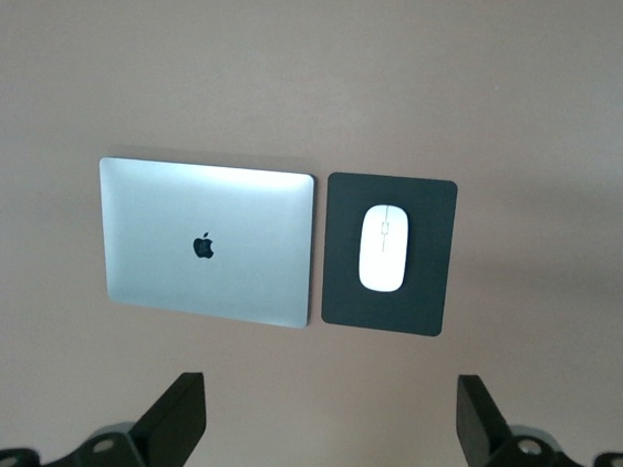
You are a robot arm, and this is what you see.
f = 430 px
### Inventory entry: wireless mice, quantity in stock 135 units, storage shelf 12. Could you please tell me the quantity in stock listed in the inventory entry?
135 units

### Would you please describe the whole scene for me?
A closed silver laptop with a dark apple logo rests on a plain beige-grey surface. To its right is a dark mouse pad with a white computer mouse on it. Two black gripper fingers reach in from the bottom corners of the view.

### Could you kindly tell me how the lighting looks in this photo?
Soft and somewhat dim

### Horizontal and vertical move so the jaws point at the mouse located at (384, 248)?
Correction is 4.4 centimetres right and 1.2 centimetres up.

### Forward gap along the gripper's axis between gripper tips and the mouse located at (384, 248)?
Around 38.4 centimetres forward.

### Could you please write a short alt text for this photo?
A closed silver laptop lies beside a white mouse on a dark mouse pad, seen from above.

